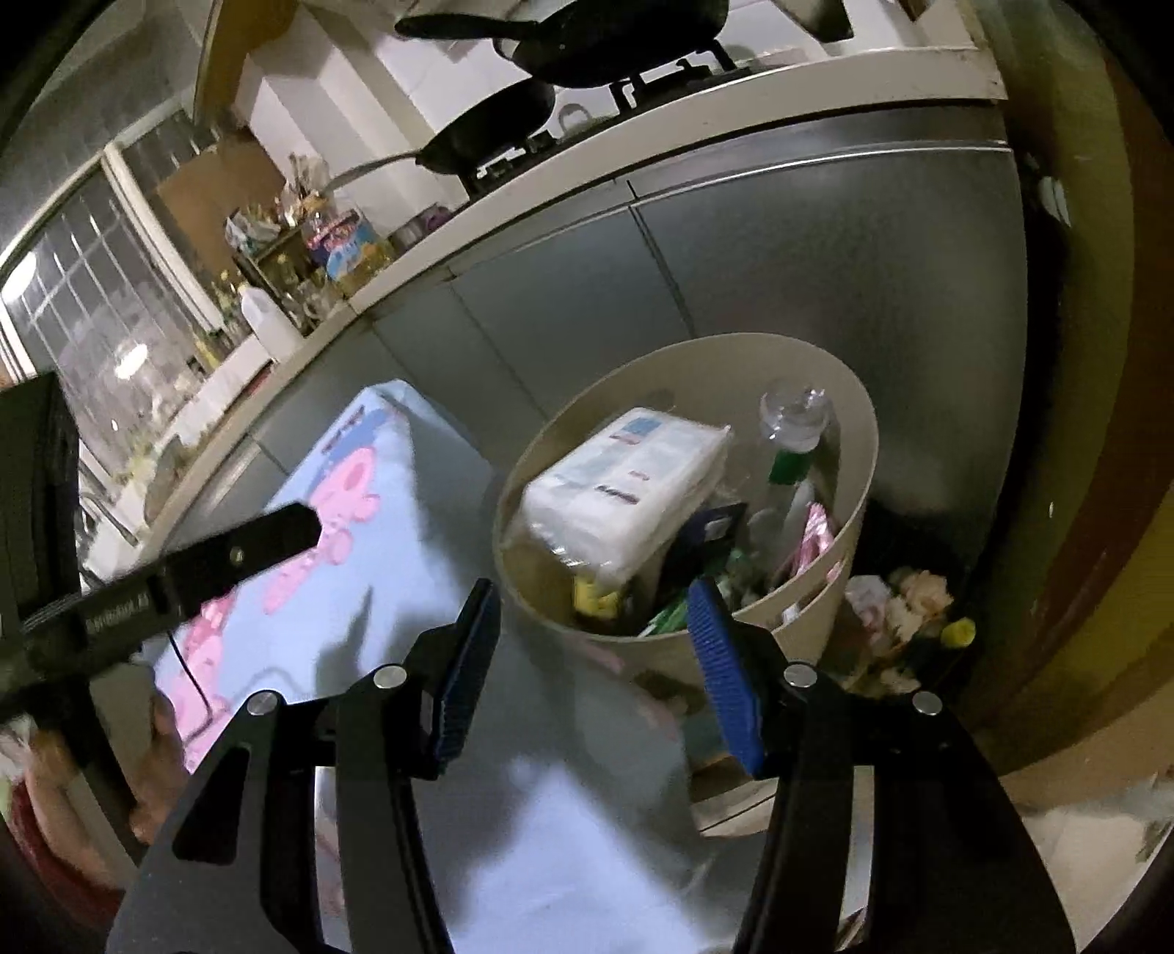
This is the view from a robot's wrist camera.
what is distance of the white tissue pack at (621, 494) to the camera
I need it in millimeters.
Roughly 196 mm.

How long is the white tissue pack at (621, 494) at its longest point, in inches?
Around 3.8 in long.

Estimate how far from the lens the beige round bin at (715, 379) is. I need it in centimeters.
The depth is 29.6 cm.

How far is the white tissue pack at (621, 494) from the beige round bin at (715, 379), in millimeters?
Estimated: 144 mm.

